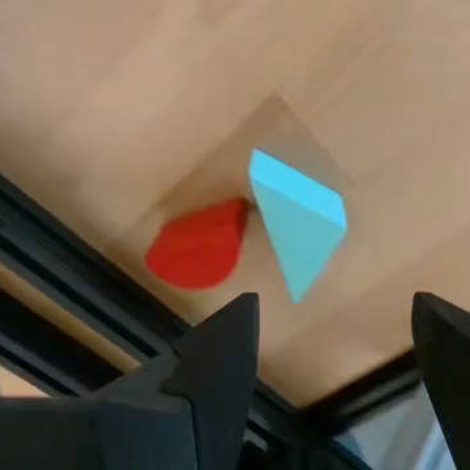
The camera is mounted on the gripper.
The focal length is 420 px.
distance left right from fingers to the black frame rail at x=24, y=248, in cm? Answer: Close to 11.9 cm to the left.
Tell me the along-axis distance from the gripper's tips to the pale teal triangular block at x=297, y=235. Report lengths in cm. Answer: Around 5.5 cm forward.
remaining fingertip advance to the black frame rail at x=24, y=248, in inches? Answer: 2.4 in in the pointing direction.
